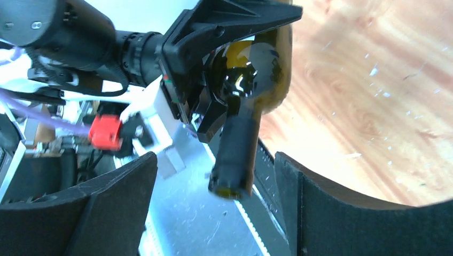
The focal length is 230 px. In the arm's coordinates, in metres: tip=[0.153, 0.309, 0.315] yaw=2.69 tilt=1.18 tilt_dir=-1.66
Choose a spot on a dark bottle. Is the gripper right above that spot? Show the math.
Dark bottle: at (249, 72)
Going straight down, the gripper lands at: (224, 157)
Offset right in the image: about 0.002 m
Offset up in the image: about 0.069 m
Image right, in the arm's axes = (cos(yaw), sin(yaw)) = (cos(2.69), sin(2.69)) = (-0.900, 0.436)
Image up, in the arm's axes = (-sin(yaw), cos(yaw)) = (-0.436, -0.900)
Move = offset right * image right + offset up * image up = 0.002 * (-0.900, 0.436) + 0.069 * (-0.436, -0.900) = (-0.032, -0.061) m
New position = tip + move = (0.153, 0.309) + (-0.032, -0.061) = (0.121, 0.248) m
Length of the move = sqrt((-0.032)^2 + (-0.061)^2) = 0.069 m
Lined up (within 0.02 m)? 0.069 >= 0.02, so no
